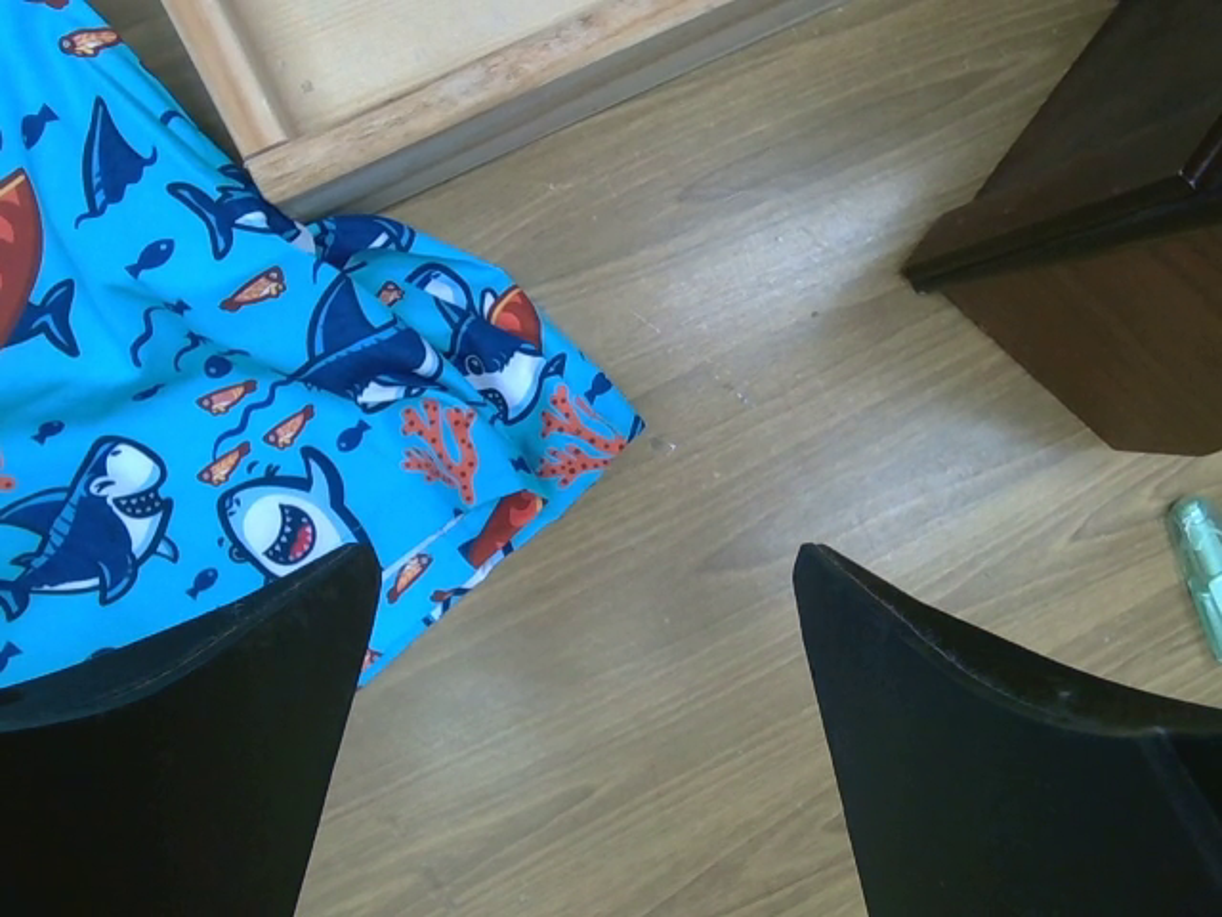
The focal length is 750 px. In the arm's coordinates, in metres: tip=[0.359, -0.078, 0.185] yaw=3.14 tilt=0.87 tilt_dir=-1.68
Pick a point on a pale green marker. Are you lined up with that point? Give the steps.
Pale green marker: pixel (1190, 530)
Spot straight below the gripper: (554, 511)
Offset right in the picture ≈ 0.294 m
Offset up in the picture ≈ -0.013 m
Picture right, in the arm's axes = (cos(yaw), sin(yaw)) = (cos(3.14), sin(3.14)) = (-1.000, 0.002)
Picture up, in the arm's axes = (-sin(yaw), cos(yaw)) = (-0.002, -1.000)
Move = offset right × picture right + offset up × picture up = 0.294 × (-1.000, 0.002) + (-0.013) × (-0.002, -1.000) = (-0.294, 0.014) m
New position = tip + move = (0.359, -0.078) + (-0.294, 0.014) = (0.065, -0.064) m
Length of the move = √((-0.294)² + 0.014²) = 0.294 m
Lined up (within 0.02 m)? 0.294 ≥ 0.02, so no
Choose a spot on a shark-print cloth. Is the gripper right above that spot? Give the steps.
Shark-print cloth: pixel (243, 390)
Spot straight below the gripper: (554, 511)
Offset right in the picture ≈ -0.122 m
Offset up in the picture ≈ 0.049 m
Picture right, in the arm's axes = (cos(yaw), sin(yaw)) = (cos(3.14), sin(3.14)) = (-1.000, 0.002)
Picture up, in the arm's axes = (-sin(yaw), cos(yaw)) = (-0.002, -1.000)
Move = offset right × picture right + offset up × picture up = -0.122 × (-1.000, 0.002) + 0.049 × (-0.002, -1.000) = (0.122, -0.049) m
New position = tip + move = (0.359, -0.078) + (0.122, -0.049) = (0.481, -0.127) m
Length of the move = √(0.122² + (-0.049)²) = 0.131 m
Lined up (within 0.02 m)? 0.131 ≥ 0.02, so no
